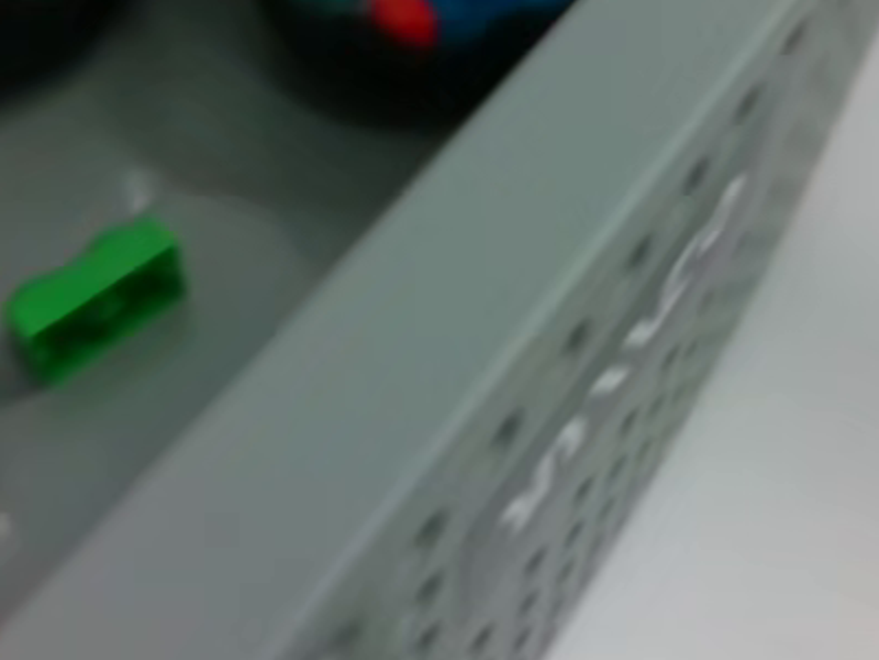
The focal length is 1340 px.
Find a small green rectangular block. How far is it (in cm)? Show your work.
Position in the image: (71, 313)
Edge pixels: (20, 347), (178, 247)
Size in pixels = √((178 − 20)² + (347 − 247)²) = 187 px
True size ≈ 3.3 cm
Distance = focal length × true size ÷ size in pixels = 1340 × 3.3 ÷ 187 = 23.6 cm
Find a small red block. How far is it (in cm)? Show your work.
Position in the image: (403, 14)
Edge pixels: (372, 16), (436, 16)
Size in pixels = 436 − 372 = 64 px
True size ≈ 1.2 cm
Distance = focal length × true size ÷ size in pixels = 1340 × 1.2 ÷ 64 = 25.1 cm
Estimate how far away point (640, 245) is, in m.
0.11
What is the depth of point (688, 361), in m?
0.18
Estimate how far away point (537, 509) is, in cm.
12.9
